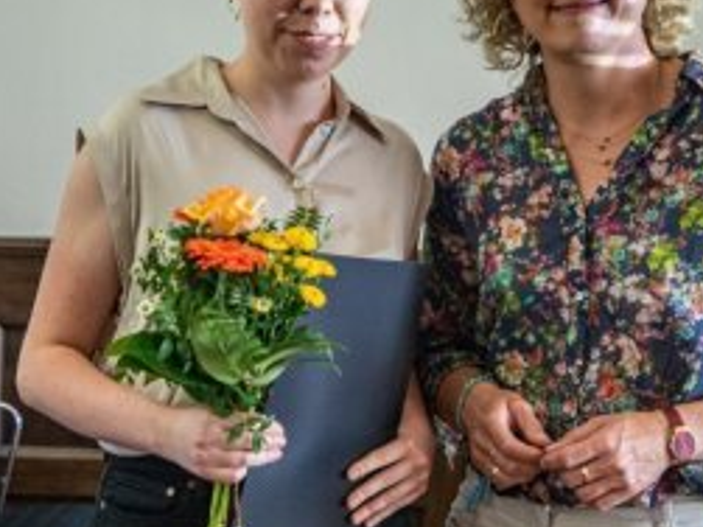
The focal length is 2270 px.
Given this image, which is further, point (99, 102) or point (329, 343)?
point (99, 102)

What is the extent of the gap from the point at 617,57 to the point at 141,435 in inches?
27.8

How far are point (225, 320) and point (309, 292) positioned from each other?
0.31 feet

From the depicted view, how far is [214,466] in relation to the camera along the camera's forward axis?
235 cm

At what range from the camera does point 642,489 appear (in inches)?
96.8

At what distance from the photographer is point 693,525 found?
2.51 meters

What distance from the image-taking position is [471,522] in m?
2.60

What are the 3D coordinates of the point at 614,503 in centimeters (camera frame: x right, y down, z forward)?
(29, 26, 246)

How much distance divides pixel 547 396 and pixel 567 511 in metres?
0.13

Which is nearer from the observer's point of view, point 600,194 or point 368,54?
point 600,194

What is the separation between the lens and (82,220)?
8.38 ft

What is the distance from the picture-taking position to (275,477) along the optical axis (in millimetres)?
2400

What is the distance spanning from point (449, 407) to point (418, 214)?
9.0 inches

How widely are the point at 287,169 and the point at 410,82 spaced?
8.96 feet

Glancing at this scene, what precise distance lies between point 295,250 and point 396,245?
1.03 feet

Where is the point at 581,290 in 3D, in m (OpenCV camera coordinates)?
(0.26, 0.03, 2.54)

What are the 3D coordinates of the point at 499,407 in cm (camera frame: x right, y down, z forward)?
(16, 16, 250)

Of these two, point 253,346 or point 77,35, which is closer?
point 253,346

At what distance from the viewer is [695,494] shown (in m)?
2.52

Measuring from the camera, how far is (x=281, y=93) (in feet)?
8.39

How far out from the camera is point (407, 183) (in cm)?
264
